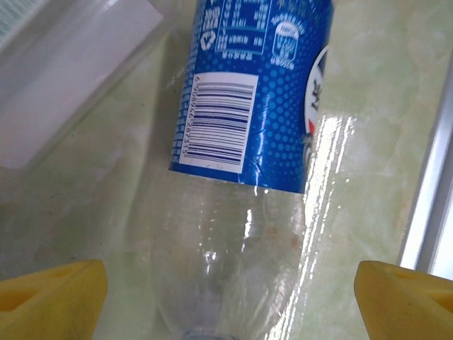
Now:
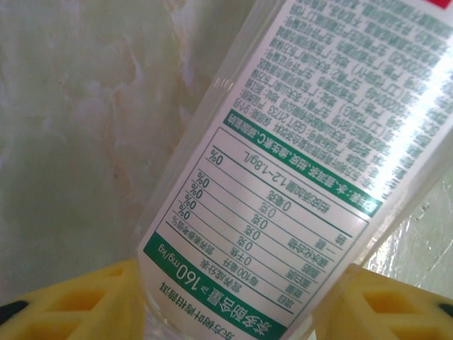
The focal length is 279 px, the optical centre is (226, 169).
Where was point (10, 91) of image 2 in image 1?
out of view
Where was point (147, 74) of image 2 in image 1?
out of view
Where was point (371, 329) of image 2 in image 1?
on the gripper
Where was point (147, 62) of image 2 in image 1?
out of view
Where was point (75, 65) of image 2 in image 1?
out of view
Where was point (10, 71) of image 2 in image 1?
out of view
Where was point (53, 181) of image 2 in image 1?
out of view
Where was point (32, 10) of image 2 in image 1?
out of view
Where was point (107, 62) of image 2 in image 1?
out of view
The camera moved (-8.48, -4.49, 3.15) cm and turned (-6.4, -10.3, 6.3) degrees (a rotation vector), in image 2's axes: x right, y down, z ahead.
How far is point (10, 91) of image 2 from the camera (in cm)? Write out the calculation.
In image 1: out of view, so can't triangulate
Depth ≈ 13.6 cm
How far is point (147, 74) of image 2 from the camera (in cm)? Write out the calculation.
In image 1: out of view, so can't triangulate
Depth ≈ 12.7 cm
